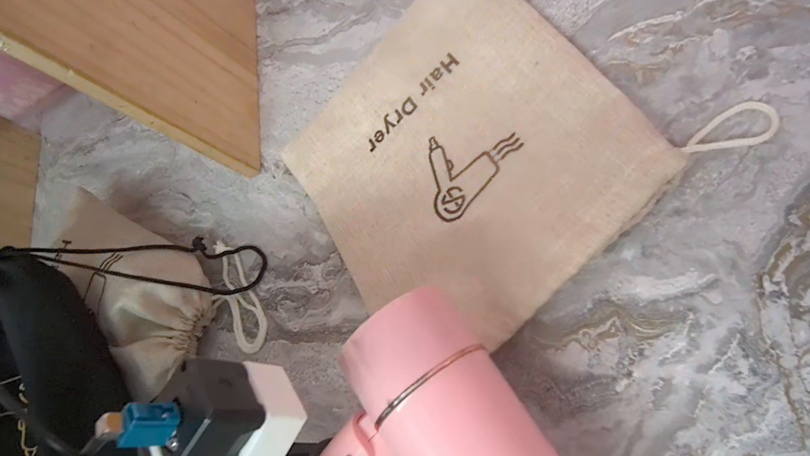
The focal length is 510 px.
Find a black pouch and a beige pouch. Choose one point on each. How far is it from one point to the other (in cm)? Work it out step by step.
Black pouch: at (1, 296), depth ≈ 36.2 cm
Beige pouch: at (477, 163), depth ≈ 34.9 cm
Gap across the image ≈ 34.7 cm
Depth gap = 36.2 − 34.9 = 1.3 cm
Straight-line distance = √(gap across the image² + depth gap²) = √(34.7² + 1.3²) = 34.7 cm
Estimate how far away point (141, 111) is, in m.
0.36
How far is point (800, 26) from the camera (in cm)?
27.2
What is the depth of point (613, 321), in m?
0.29
